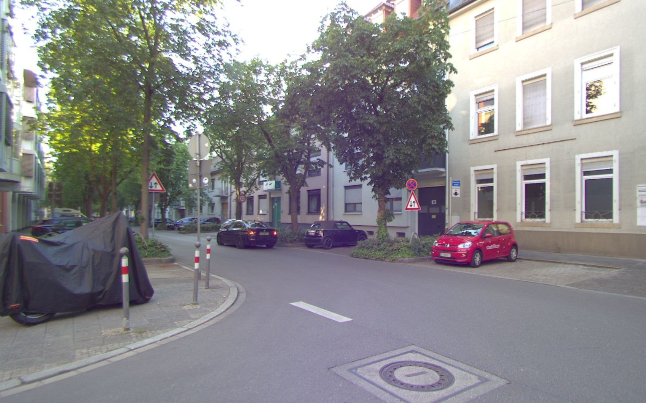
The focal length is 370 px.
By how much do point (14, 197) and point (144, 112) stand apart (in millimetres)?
27823

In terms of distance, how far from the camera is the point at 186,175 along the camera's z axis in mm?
9137

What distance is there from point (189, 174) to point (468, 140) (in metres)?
14.4

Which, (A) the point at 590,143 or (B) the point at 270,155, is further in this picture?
(B) the point at 270,155

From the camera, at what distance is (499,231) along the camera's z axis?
42.7ft

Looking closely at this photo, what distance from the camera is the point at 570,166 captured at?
1475 centimetres

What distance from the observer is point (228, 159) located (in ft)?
92.5

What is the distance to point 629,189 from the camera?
13089mm

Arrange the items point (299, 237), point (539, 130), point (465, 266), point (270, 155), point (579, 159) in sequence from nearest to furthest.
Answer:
1. point (465, 266)
2. point (579, 159)
3. point (539, 130)
4. point (299, 237)
5. point (270, 155)

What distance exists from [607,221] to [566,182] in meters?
2.06

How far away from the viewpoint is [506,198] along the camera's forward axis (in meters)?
16.9

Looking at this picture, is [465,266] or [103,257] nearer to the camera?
[103,257]

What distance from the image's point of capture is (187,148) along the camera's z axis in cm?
918

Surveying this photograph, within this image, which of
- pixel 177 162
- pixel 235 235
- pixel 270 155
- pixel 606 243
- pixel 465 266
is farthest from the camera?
pixel 177 162

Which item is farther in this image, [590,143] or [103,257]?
[590,143]

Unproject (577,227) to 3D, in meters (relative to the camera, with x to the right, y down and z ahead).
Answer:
(10.09, 1.00, 14.46)

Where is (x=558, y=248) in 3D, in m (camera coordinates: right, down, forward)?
(9.64, 1.86, 14.97)

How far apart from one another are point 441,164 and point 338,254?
28.0ft

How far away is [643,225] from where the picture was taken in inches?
501

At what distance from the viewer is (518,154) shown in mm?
16519

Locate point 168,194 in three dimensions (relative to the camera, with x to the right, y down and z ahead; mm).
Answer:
(-19176, -830, 47273)

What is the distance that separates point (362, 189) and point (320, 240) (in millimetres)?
7431

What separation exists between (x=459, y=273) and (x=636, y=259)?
7046 mm
